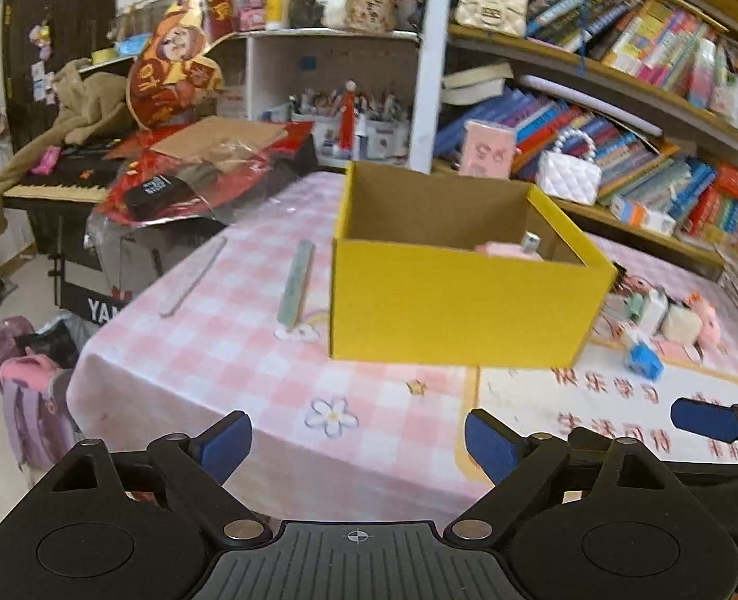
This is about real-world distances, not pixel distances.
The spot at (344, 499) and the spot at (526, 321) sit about 21 centimeters from each other.
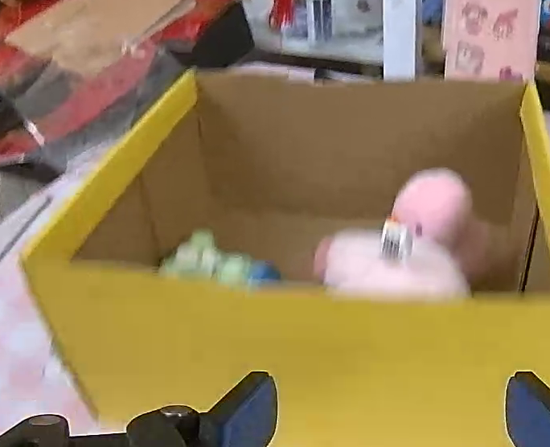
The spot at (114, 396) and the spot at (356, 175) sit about 23 centimeters from each other.
